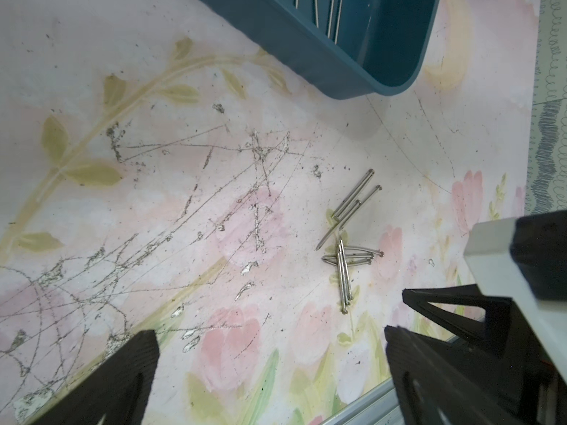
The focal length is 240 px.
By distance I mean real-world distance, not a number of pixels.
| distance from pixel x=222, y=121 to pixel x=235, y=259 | 11.0 centimetres |
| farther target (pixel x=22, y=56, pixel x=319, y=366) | pixel x=319, y=366 |
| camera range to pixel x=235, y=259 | 21.3 centimetres |
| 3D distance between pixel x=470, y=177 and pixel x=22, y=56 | 53.9 centimetres |
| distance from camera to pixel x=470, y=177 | 41.7 centimetres |
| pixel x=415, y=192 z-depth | 34.1 centimetres |
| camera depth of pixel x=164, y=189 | 17.7 centimetres |
